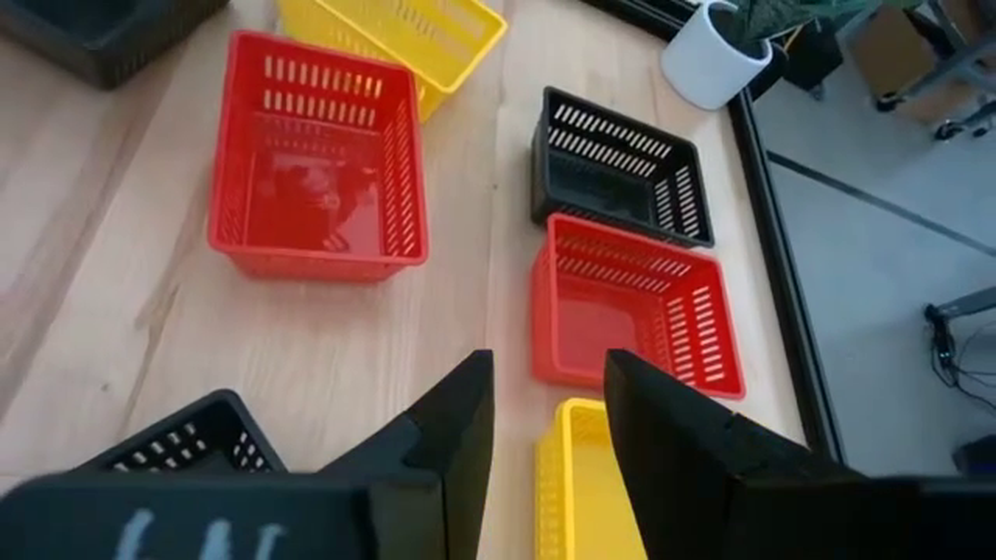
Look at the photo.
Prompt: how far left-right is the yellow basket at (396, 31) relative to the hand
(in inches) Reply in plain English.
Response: I'd say 4.0 inches to the left.

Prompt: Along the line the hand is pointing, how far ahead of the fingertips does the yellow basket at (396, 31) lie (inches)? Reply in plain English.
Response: Approximately 15.3 inches.

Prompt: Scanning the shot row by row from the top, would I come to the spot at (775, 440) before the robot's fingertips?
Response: No.

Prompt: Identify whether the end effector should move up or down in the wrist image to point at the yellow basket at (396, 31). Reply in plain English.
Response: Head up to aim at the yellow basket at (396, 31).

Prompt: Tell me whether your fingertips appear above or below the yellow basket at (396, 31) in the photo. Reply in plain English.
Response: The fingertips appear below the yellow basket at (396, 31) in the photo.

